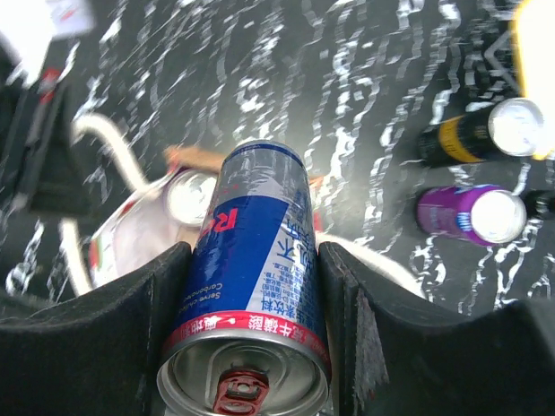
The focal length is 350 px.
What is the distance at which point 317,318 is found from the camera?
11.2cm

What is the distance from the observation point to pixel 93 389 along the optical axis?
6.3 centimetres

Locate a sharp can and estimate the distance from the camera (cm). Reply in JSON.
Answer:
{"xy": [252, 260], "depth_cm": 11.4}

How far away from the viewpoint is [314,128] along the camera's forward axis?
17.80 inches

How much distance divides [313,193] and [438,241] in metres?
0.181

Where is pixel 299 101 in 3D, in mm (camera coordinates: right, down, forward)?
(27, -135, 450)

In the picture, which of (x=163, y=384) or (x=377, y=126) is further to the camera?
(x=377, y=126)

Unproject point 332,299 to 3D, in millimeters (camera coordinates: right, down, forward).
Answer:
(18, 30, 118)

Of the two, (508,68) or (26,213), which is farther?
(508,68)

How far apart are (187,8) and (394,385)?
1.591 feet

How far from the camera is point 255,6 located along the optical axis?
444 millimetres

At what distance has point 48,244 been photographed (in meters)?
0.427

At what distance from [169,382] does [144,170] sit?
14.62 inches

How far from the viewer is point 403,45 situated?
0.460m

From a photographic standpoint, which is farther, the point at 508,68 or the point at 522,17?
the point at 508,68

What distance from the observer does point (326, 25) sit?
45.2 cm

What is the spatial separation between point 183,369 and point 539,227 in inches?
21.24

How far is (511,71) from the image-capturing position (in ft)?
1.552
